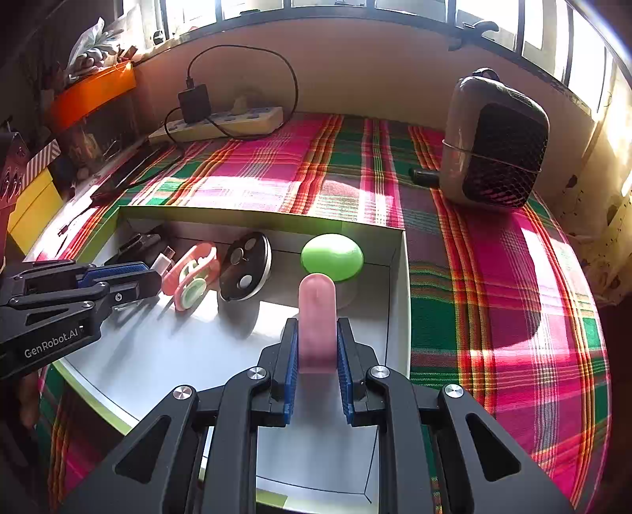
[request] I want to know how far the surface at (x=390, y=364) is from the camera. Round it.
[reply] approximately 11 cm
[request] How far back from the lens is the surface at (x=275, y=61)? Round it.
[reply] approximately 32 cm
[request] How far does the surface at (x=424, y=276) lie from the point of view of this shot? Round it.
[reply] approximately 16 cm
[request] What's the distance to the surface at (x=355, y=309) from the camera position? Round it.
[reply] approximately 14 cm
